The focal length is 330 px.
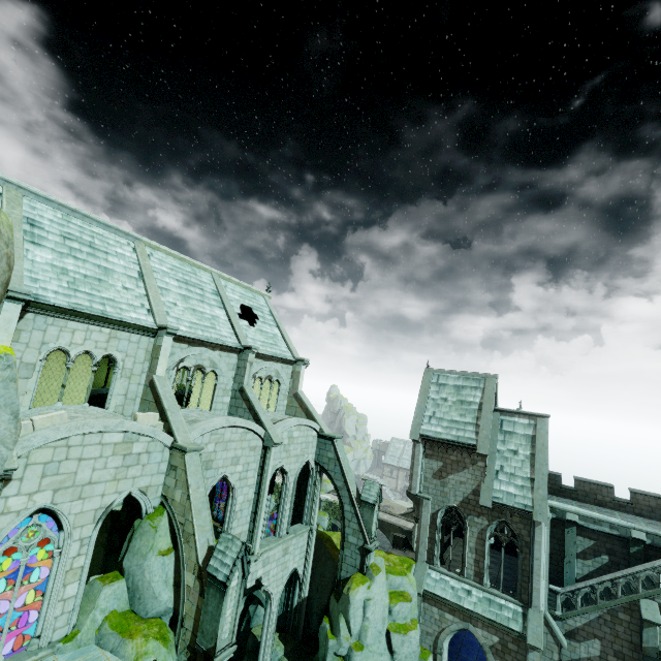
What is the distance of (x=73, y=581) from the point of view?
11461 millimetres

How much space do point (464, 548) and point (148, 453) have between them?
69.5 feet

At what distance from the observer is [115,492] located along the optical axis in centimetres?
1249

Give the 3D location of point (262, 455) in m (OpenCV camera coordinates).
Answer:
(-3.90, 7.23, 19.05)

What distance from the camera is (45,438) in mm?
10625

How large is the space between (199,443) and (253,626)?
16987 millimetres

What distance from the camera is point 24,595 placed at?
66.2 ft

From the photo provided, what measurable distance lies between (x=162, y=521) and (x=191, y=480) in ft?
6.67

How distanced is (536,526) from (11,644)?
1262 inches

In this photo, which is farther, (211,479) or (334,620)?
(334,620)

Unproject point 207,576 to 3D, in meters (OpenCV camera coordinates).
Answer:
(-4.49, 8.96, 12.02)

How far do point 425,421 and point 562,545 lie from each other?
11634 mm

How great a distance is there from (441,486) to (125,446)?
2074cm

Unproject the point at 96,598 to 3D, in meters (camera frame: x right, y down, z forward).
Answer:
(-8.42, 9.64, 11.89)

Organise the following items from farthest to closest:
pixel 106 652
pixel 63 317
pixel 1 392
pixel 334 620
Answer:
1. pixel 334 620
2. pixel 63 317
3. pixel 106 652
4. pixel 1 392

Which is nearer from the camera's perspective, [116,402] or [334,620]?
[116,402]

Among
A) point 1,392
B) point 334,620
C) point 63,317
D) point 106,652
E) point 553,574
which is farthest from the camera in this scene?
point 553,574

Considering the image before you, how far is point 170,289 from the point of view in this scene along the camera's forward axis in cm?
2023

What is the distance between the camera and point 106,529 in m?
24.4

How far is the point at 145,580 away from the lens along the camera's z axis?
12344 millimetres

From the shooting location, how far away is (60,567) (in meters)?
11.1

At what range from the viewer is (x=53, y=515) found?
1105 centimetres

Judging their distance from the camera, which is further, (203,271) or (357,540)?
(203,271)
